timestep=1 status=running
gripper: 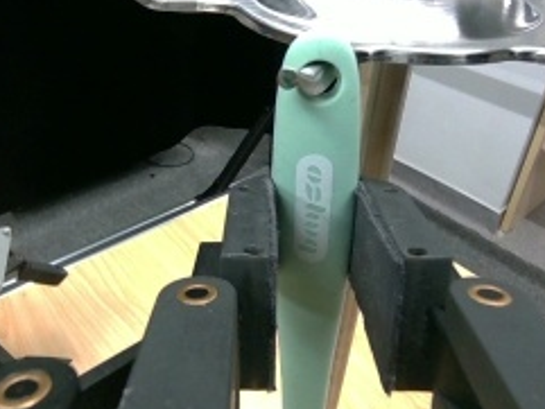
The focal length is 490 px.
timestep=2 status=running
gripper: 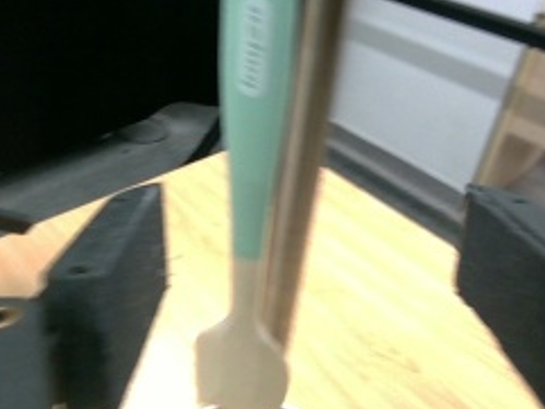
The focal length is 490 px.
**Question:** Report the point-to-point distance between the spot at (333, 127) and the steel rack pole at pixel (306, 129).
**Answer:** 176.9 centimeters

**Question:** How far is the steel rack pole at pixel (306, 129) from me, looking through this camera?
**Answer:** 18.0 centimeters

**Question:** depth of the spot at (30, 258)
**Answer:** 54.4 centimeters

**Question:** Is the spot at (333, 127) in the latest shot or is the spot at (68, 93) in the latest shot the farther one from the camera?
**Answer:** the spot at (333, 127) in the latest shot

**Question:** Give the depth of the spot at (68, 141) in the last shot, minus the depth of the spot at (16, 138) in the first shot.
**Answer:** 21.1 centimeters

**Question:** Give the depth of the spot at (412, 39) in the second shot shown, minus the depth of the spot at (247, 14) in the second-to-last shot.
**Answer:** 142.7 centimeters

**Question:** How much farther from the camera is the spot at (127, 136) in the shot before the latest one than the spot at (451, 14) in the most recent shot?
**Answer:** 52.9 centimeters

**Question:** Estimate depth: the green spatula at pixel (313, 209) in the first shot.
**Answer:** 9.8 centimeters

